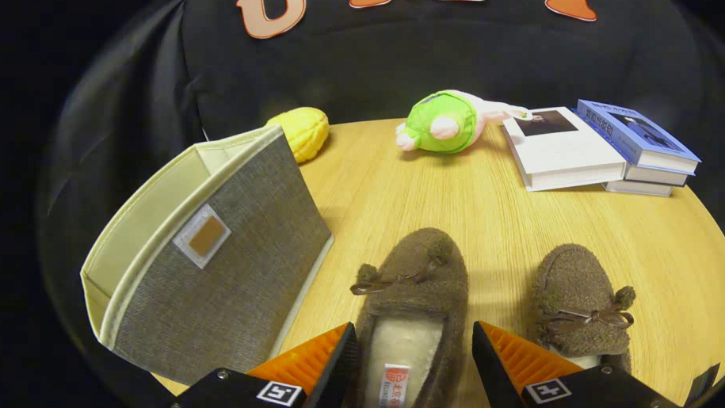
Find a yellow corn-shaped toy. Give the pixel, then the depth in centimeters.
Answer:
(304,132), 49.7 centimeters

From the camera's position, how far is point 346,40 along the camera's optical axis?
1.904 ft

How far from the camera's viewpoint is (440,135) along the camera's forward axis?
13.70 inches

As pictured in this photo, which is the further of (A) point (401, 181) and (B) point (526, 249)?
(A) point (401, 181)

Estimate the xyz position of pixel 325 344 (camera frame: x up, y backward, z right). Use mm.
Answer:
(-81, -115, -23)

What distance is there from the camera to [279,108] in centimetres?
78.8

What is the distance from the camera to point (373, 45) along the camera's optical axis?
57.5 cm

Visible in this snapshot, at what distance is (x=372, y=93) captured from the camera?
67.4 cm

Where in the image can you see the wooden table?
(503, 211)

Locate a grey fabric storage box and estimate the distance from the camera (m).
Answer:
[218, 259], 0.164 m

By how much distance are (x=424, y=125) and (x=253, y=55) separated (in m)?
0.700

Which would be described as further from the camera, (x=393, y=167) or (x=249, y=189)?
(x=393, y=167)

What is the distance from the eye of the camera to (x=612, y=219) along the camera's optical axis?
8.75 inches

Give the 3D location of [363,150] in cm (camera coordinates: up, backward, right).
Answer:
(12.6, -53.0, -0.1)

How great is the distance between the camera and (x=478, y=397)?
5.19 inches

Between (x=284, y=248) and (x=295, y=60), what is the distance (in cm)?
70.1

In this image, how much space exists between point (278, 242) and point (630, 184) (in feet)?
1.571

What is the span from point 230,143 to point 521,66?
0.662 m

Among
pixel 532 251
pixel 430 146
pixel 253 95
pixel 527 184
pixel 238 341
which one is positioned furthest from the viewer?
pixel 253 95

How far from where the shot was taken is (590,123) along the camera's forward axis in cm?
32.0
